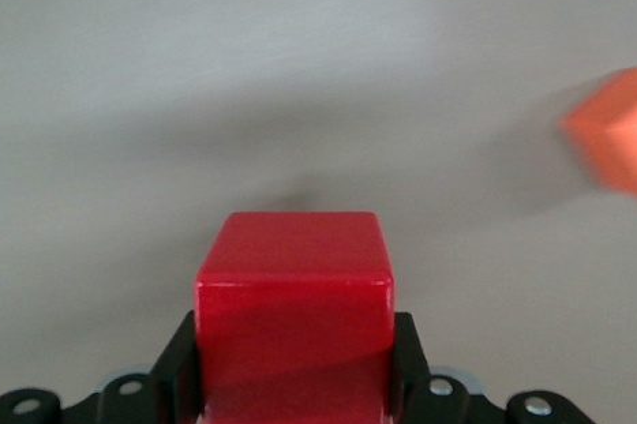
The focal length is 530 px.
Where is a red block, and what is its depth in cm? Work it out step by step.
Pixel: (292, 286)
Edge pixels: (197, 329), (393, 329)
Apparent span = 393 - 197 = 196 px
Real span: about 5.1 cm
Distance = focal length * real span / apparent span = 530 * 5.1 / 196 = 13.8 cm
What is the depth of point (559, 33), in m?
0.289
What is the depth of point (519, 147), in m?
0.293
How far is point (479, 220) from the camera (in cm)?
29.5
